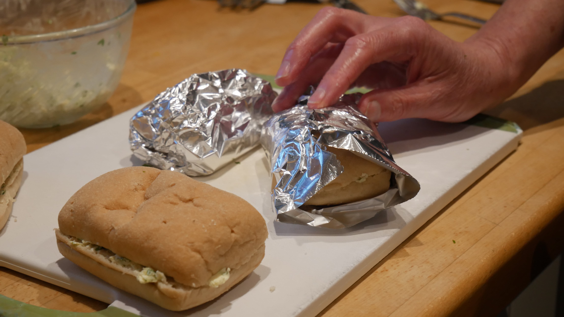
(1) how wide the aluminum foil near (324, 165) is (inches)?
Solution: 4.2
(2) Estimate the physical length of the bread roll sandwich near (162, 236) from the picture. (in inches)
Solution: 4.7
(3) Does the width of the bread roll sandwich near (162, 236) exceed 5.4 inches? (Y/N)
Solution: N.
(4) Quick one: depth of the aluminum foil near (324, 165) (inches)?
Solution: 16.6
